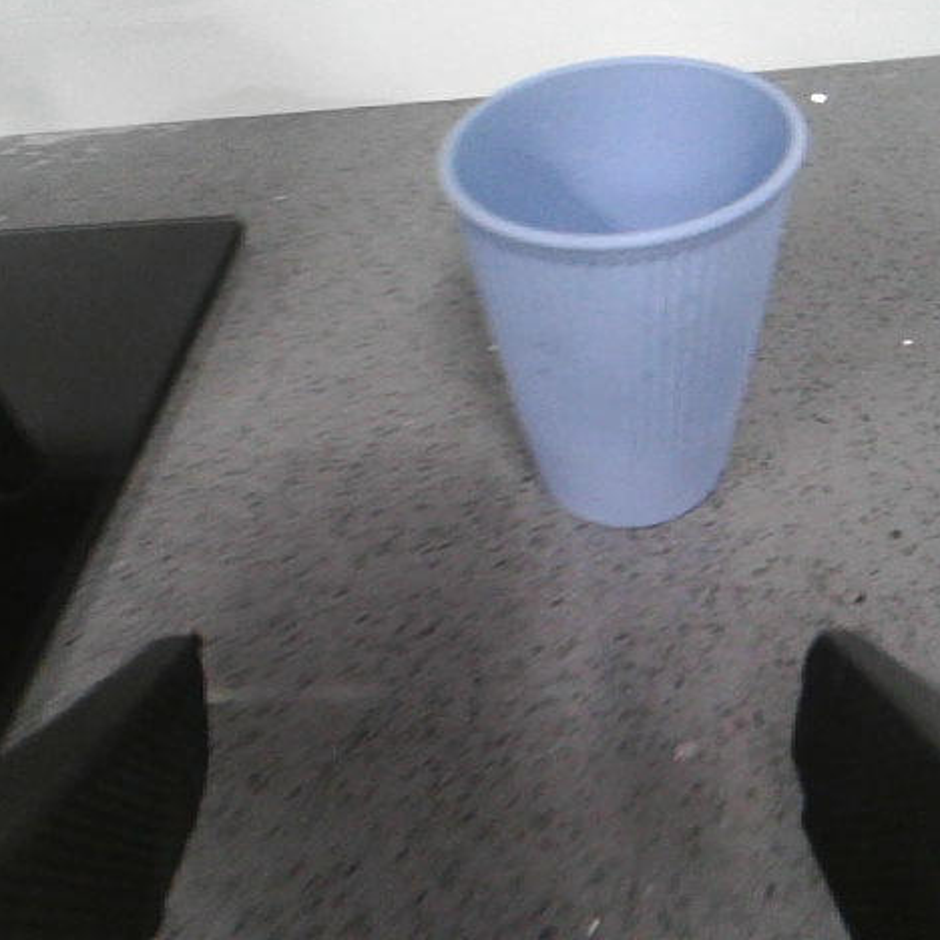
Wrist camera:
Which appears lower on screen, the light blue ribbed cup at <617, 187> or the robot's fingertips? the robot's fingertips
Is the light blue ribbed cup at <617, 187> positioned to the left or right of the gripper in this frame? right
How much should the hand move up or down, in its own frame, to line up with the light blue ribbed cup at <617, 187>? up by 4.1 cm
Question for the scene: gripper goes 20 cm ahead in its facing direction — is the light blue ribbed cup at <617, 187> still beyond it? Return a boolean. false
